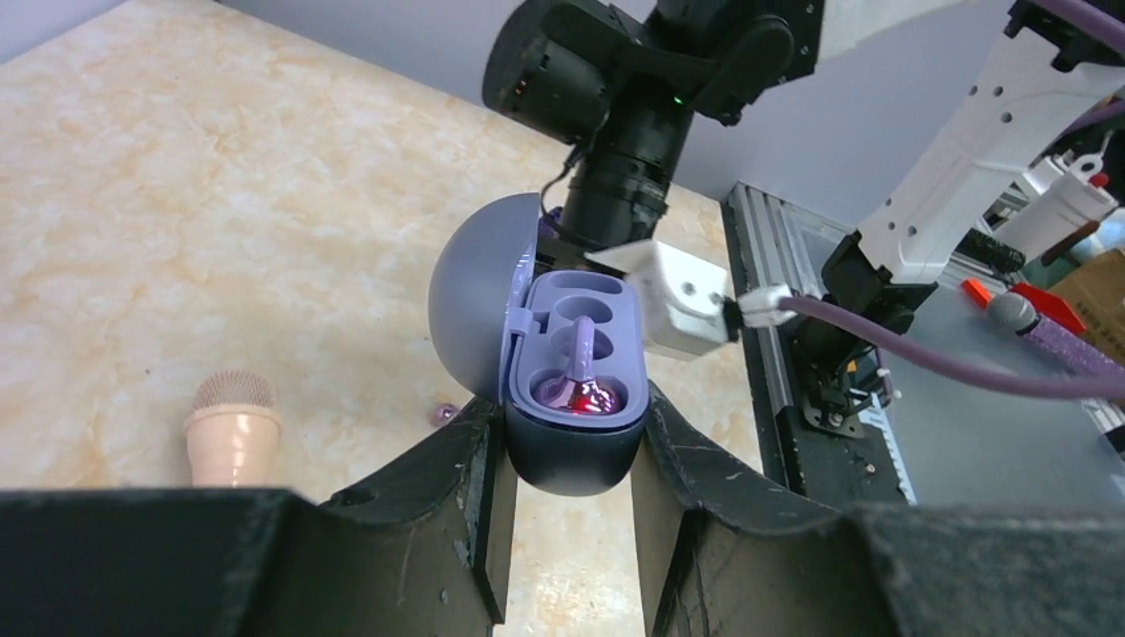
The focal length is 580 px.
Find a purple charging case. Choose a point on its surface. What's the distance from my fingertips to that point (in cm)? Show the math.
Where the fingertips would meet: pixel (571, 393), depth ≈ 14.9 cm
Purple charging case: pixel (502, 315), depth ≈ 11.4 cm
Ahead = object depth - fingertip depth = 11.4 - 14.9 = -3.5 cm
Right of the fingertips ≈ -1.4 cm
Down from the fingertips ≈ -2.0 cm
Straight-line distance = √(ahead² + right² + down²) = √((-3.5)² + (-1.4)² + (-2.0)²) = 4.3 cm
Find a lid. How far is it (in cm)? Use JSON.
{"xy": [486, 262], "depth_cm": 12.0}
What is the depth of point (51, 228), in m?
0.39
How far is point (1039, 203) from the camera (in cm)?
97.1
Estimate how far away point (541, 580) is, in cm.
36.4
